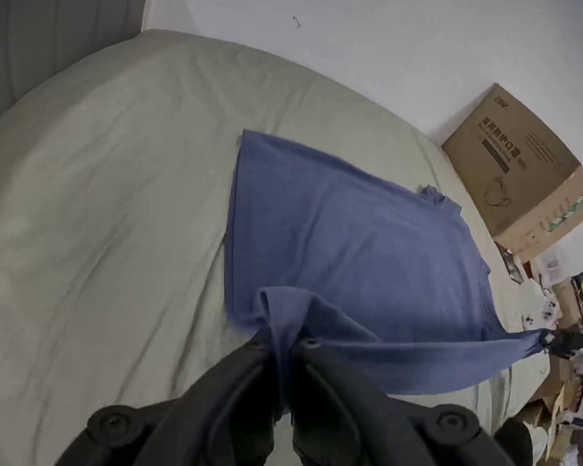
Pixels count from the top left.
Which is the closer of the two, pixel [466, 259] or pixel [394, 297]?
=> Pixel [394, 297]
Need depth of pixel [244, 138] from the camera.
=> Roughly 36.1 centimetres
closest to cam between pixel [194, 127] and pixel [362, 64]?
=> Pixel [194, 127]
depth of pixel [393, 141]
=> Roughly 67.4 centimetres
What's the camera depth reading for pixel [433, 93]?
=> Roughly 82.9 centimetres
